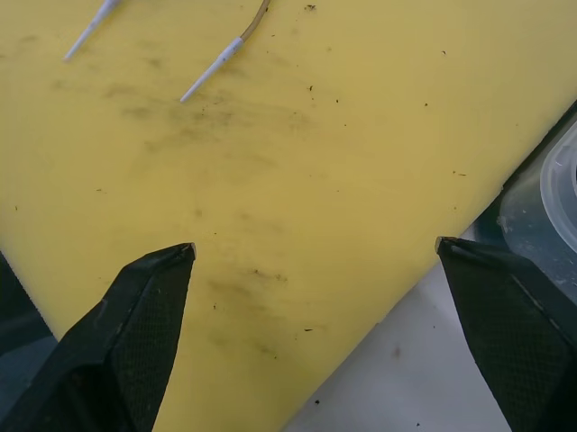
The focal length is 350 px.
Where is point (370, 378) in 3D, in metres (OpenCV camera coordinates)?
(0.033, 0.067, 0.142)

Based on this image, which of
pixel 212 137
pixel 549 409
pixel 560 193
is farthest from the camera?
pixel 212 137

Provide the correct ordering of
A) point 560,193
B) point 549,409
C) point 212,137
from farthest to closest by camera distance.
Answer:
point 212,137, point 560,193, point 549,409

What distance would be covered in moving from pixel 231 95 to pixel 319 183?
0.059 metres

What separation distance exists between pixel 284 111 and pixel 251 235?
0.061 m

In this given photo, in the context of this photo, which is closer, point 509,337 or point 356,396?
point 509,337

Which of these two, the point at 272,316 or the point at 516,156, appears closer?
the point at 272,316

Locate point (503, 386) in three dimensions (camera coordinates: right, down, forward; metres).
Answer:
(0.046, 0.037, 0.074)

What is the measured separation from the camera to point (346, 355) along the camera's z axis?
0.135m

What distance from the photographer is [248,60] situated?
0.561ft

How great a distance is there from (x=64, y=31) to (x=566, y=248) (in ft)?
0.788

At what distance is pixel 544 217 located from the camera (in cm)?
12.6

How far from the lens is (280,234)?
14.3 centimetres

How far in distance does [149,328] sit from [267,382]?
0.069 meters

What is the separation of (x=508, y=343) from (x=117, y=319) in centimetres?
7.7

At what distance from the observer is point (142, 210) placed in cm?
14.3

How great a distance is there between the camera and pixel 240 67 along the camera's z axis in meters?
0.169

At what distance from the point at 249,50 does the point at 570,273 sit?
0.554 ft

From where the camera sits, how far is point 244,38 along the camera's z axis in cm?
17.5

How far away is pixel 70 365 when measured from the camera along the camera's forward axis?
0.180 feet

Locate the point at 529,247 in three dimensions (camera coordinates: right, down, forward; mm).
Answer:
(98, 14, 142)

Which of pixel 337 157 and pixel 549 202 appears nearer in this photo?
pixel 549 202

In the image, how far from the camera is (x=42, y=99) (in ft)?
0.518
